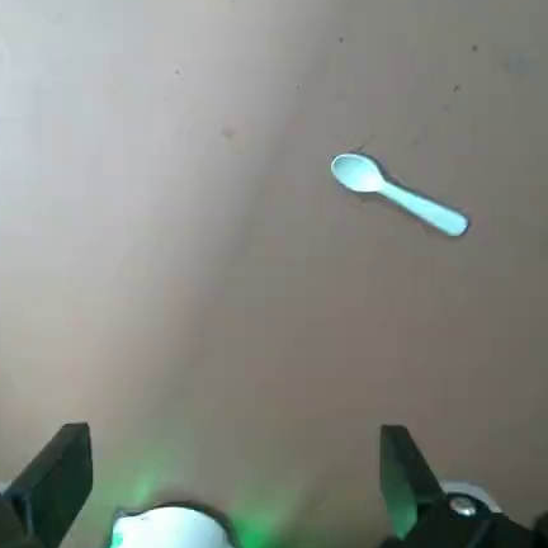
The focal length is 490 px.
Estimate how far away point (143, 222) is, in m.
0.53
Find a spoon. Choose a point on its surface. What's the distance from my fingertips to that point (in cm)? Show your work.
Where the fingertips would meet: pixel (239, 430), depth ≈ 15.6 cm
Spoon: pixel (357, 170), depth ≈ 50.0 cm
Forward = object depth - fingertip depth = 50.0 - 15.6 = 34.4 cm
Right of the fingertips ≈ 10.0 cm
Down from the fingertips ≈ -14.4 cm
Total distance = √(forward² + right² + down²) = √(34.4² + 10.0² + (-14.4)²) = 38.6 cm
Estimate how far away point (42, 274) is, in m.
0.56
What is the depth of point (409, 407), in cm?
61.3
